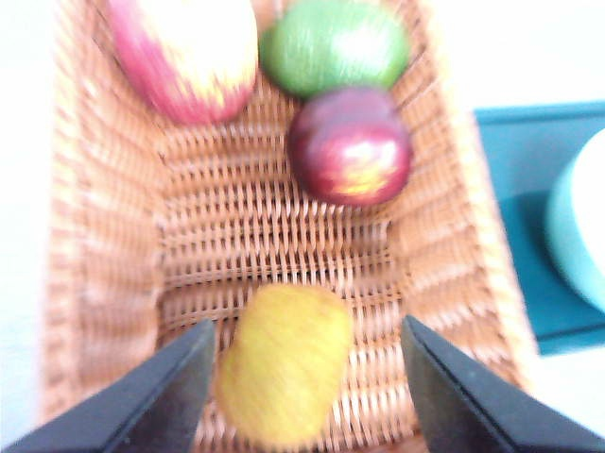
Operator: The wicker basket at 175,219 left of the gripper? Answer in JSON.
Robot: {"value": true}
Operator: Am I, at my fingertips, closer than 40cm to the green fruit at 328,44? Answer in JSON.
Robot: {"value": true}
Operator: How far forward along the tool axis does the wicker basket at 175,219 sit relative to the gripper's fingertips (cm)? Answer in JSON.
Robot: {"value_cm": 11.9}
